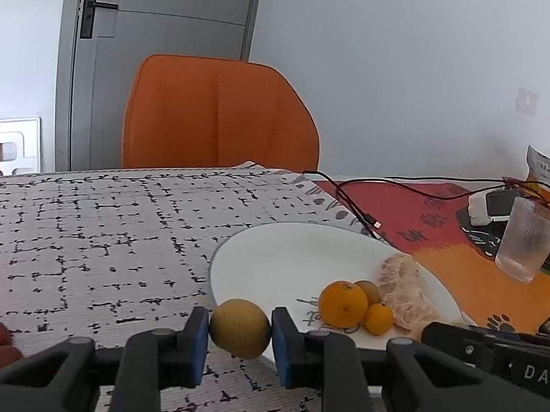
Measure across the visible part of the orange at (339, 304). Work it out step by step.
Physical size ~ 3.8 cm
Opposite edges: (318, 299), (366, 311)
Size in pixels = sqrt((366 - 318)**2 + (311 - 299)**2) = 49 px
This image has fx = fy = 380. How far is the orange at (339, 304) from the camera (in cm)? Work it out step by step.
Depth = focal length * physical size / size in pixels = 380 * 3.8 / 49 = 29.5 cm
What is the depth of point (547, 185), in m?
0.523
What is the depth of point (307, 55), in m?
1.339
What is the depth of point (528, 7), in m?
0.567
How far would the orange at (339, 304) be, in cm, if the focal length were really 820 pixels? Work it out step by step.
Depth = focal length * physical size / size in pixels = 820 * 3.8 / 49 = 63.6 cm
